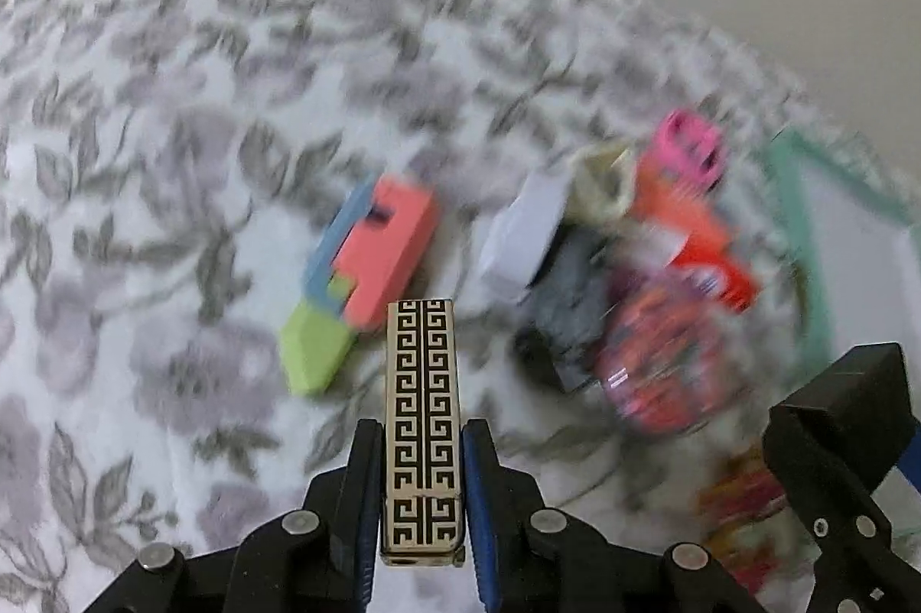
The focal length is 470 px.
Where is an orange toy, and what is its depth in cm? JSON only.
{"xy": [382, 252], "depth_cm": 20.2}
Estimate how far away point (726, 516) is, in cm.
17.7
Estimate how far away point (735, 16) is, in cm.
34.3
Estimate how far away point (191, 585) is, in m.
0.066
